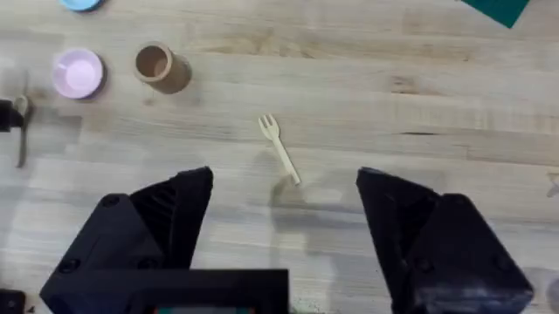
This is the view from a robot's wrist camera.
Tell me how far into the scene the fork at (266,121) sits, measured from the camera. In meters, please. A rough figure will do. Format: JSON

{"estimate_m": 0.47}

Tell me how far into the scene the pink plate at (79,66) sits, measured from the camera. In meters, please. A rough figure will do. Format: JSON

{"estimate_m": 0.49}

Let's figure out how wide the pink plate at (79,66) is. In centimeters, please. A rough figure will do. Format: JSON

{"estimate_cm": 8}

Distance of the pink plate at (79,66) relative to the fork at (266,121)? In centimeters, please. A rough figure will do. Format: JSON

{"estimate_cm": 31}

